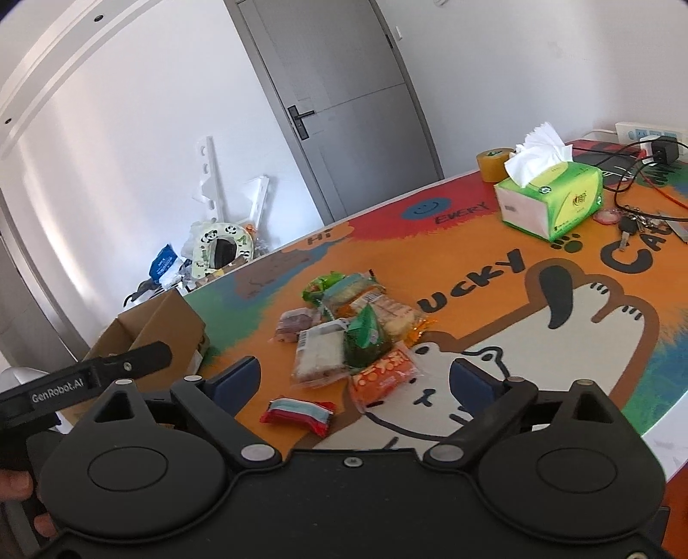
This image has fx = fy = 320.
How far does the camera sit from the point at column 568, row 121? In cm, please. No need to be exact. 69 centimeters
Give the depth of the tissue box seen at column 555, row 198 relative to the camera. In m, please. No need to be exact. 0.30 meters
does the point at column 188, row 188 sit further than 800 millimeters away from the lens yes
